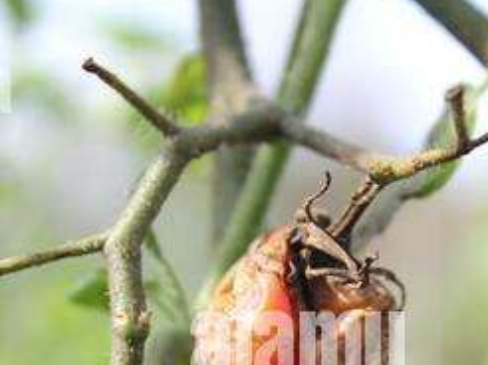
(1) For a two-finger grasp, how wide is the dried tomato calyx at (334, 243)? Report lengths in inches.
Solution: 0.9 in
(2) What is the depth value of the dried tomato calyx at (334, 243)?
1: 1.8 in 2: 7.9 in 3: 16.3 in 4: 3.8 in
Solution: 3: 16.3 in
